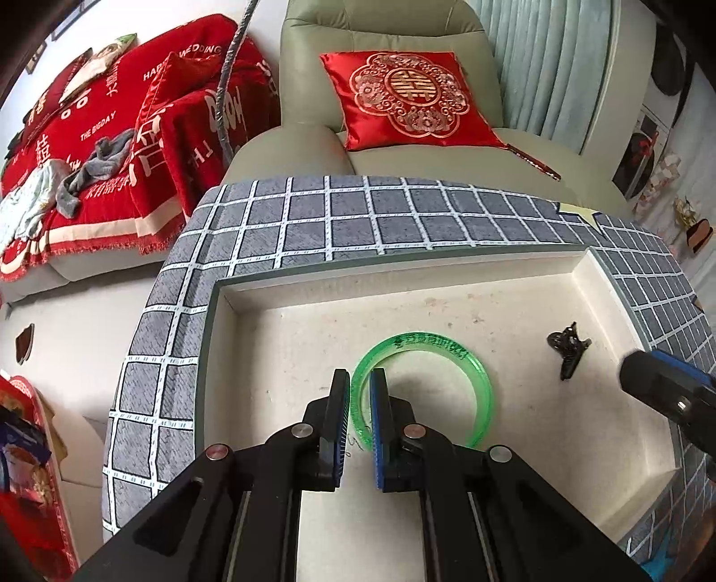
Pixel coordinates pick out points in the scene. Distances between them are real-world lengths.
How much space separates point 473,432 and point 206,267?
0.22 metres

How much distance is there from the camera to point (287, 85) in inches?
24.77

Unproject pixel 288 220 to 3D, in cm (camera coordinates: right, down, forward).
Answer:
(-6.5, -7.7, 23.3)

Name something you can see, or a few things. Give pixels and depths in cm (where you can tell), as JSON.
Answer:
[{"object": "pale green armchair", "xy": [313, 81], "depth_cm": 60.1}, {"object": "red cushion", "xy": [412, 99], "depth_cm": 52.1}, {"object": "small black hair clip", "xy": [567, 349], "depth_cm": 14.5}, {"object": "clear green bangle", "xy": [475, 381]}, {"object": "grey checked cloth", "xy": [313, 215], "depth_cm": 23.7}, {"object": "shallow white tray", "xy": [403, 287], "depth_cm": 17.5}]

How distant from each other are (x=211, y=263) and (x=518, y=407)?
9.60 inches

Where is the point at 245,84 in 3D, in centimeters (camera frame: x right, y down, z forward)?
(-42.4, -80.9, 69.7)

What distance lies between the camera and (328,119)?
672mm

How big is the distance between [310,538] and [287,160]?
1.569ft

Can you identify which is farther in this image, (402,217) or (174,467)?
(402,217)

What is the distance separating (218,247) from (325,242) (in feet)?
0.31

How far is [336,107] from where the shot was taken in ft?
2.10

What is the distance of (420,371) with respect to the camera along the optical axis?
150mm

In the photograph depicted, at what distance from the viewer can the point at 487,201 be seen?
259 mm

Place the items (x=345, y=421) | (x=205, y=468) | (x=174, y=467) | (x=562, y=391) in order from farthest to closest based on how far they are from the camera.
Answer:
(x=562, y=391)
(x=174, y=467)
(x=345, y=421)
(x=205, y=468)

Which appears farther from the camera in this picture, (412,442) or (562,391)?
(562,391)

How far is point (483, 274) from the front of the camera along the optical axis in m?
0.18

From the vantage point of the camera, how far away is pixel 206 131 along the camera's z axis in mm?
492

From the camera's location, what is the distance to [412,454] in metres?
0.07
